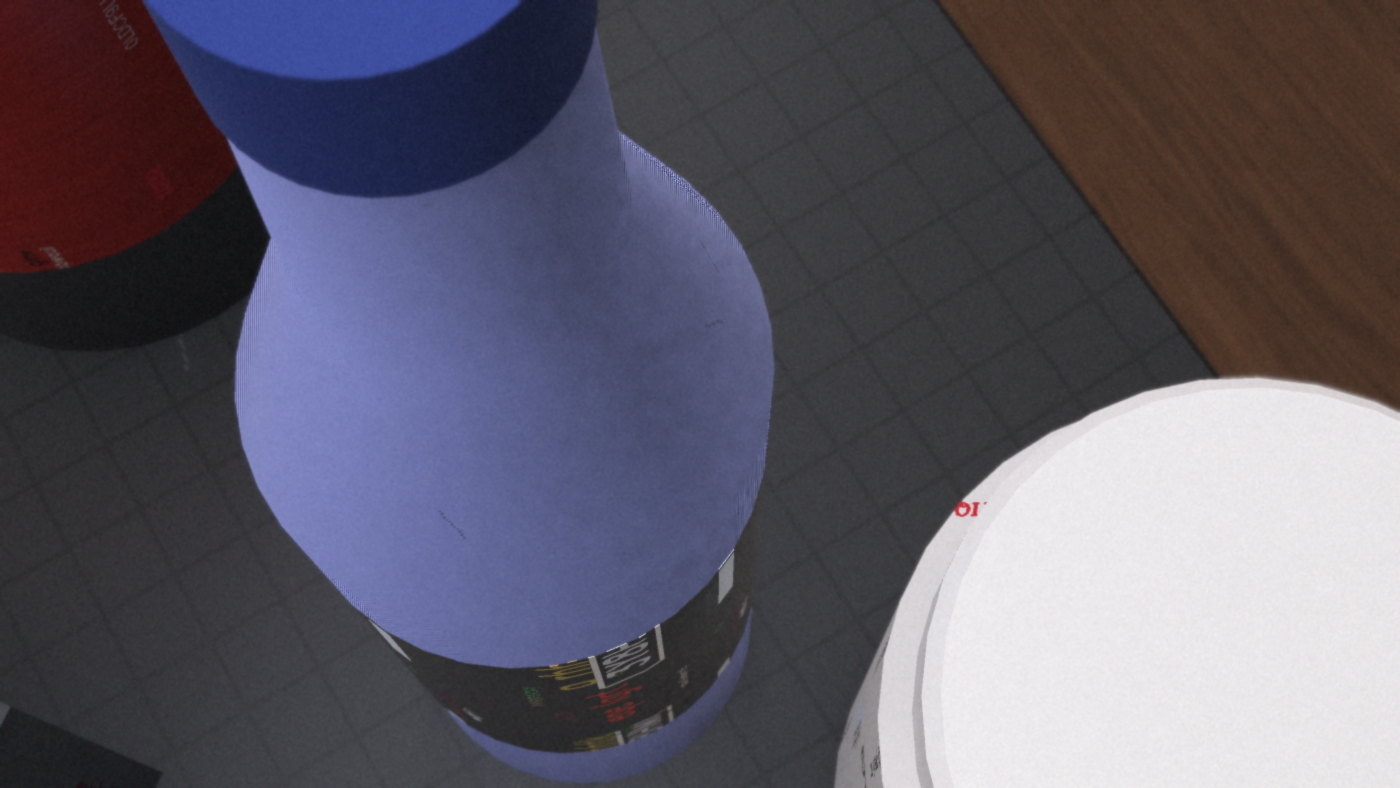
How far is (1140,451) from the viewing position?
22.1 cm

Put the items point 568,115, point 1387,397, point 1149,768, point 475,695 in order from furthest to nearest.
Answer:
point 1387,397, point 475,695, point 1149,768, point 568,115

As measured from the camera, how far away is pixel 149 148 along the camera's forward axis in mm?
294

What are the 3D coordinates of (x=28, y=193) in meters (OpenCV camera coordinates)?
(-0.106, -0.032, 0.287)

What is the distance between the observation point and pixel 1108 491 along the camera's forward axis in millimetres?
219

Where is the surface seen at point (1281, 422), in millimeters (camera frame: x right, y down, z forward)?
(71, 3, 222)

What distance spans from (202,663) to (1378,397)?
109.7 cm

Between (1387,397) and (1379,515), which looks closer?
(1379,515)

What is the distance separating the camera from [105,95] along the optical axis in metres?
0.275

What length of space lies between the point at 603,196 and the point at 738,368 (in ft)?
0.152

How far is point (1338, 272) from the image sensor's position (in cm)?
130.2

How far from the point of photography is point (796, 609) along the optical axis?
1.097 ft

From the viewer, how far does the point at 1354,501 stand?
219 mm

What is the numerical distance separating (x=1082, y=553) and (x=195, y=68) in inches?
5.23

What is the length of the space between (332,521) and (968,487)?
178mm

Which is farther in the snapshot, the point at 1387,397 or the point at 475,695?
the point at 1387,397

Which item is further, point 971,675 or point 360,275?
point 971,675

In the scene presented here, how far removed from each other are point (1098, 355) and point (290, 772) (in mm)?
169

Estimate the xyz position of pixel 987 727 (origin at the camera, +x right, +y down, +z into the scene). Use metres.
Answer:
(0.033, 0.038, 0.210)

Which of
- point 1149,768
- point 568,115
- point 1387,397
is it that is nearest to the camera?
point 568,115

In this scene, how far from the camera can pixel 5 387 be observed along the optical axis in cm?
34.9

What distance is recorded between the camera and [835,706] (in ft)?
1.078

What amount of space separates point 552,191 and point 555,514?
4.9cm
